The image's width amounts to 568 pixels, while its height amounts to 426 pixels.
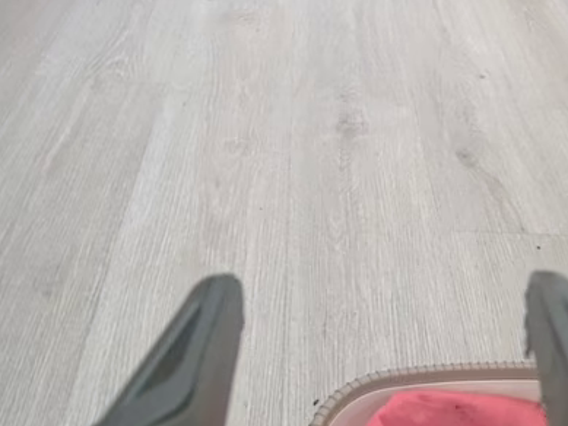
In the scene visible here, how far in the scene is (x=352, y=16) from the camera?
1.335m

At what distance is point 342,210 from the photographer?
34.90 inches

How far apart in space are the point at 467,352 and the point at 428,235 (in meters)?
0.182

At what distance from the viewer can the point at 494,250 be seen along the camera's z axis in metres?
0.832

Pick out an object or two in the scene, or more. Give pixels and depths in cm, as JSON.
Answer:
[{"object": "basket", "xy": [411, 378], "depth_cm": 49.3}]

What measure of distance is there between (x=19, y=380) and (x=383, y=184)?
1.563ft

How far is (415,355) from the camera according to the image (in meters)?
0.709

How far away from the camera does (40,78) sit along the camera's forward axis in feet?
3.658

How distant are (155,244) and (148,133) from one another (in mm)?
230

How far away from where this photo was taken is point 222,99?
1.086 metres

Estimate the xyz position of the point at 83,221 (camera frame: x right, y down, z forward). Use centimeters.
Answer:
(-22.7, 0.9, 86.8)

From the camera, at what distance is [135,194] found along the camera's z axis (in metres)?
0.909

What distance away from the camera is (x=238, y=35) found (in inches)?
49.31

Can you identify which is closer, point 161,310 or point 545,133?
point 161,310

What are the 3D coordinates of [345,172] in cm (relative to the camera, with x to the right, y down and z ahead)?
(8.1, -5.4, 95.1)

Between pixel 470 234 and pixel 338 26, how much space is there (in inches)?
23.27

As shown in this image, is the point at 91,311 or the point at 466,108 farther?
the point at 466,108
